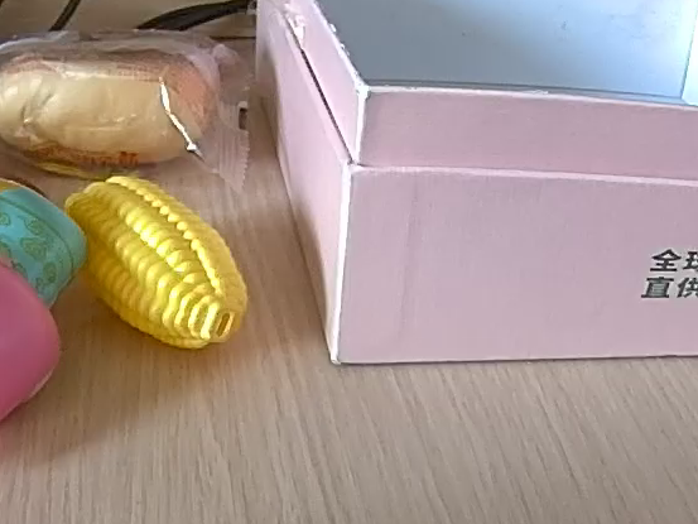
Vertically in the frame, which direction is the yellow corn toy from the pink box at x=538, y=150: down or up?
Down
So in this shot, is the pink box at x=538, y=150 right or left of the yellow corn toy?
Right
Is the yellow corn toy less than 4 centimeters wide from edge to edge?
Yes
